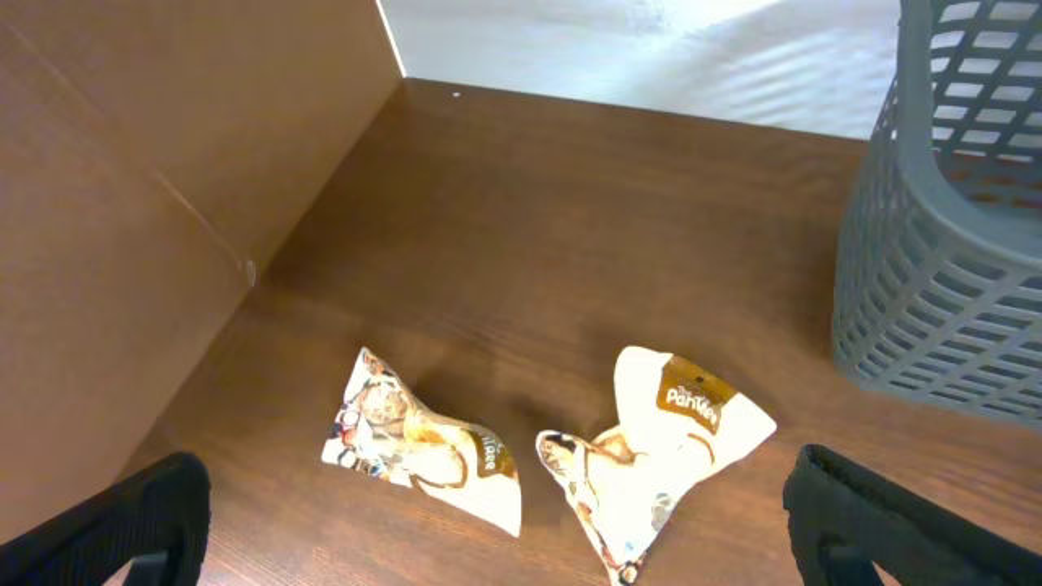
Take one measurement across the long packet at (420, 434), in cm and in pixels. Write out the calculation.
Physical size: about 18.1 cm
Opposite edges: (342, 404), (517, 472)
Size in the image = sqrt((517 - 342)^2 + (472 - 404)^2) = 188 px
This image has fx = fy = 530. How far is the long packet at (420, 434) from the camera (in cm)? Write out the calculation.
Depth = focal length * physical size / size in the image = 530 * 18.1 / 188 = 51.0 cm
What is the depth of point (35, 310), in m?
0.46
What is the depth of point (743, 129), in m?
0.70
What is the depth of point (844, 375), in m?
0.51
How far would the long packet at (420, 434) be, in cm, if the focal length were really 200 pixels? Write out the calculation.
Depth = focal length * physical size / size in the image = 200 * 18.1 / 188 = 19.3 cm
